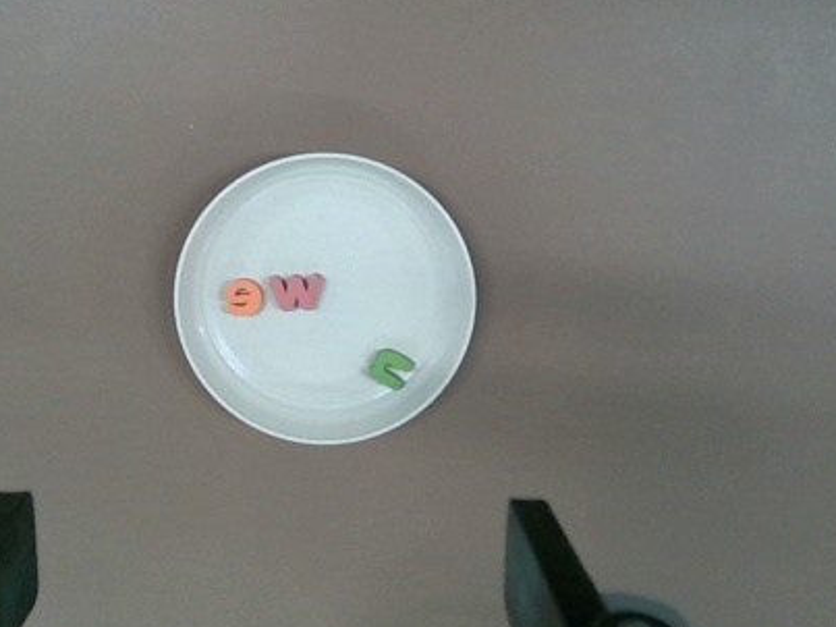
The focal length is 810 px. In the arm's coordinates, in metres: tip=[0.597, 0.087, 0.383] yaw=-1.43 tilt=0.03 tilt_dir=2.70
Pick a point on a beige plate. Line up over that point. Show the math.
Beige plate: at (326, 210)
Where the gripper would land: (319, 230)
Error right in the image ~ 0.005 m
Error up in the image ~ 0.013 m
Image right, in the arm's axes = (cos(yaw), sin(yaw)) = (cos(-1.43), sin(-1.43)) = (0.140, -0.990)
Image up, in the arm's axes = (-sin(yaw), cos(yaw)) = (0.990, 0.140)
Move = error right * image right + error up * image up = 0.005 * (0.140, -0.990) + 0.013 * (0.990, 0.140) = (0.014, -0.003) m
New position = tip + move = (0.597, 0.087) + (0.014, -0.003) = (0.611, 0.084) m
Length of the move = sqrt(0.014**2 + (-0.003)**2) = 0.014 m
Lined up before moving (within 0.02 m)? 0.014 < 0.02, so yes
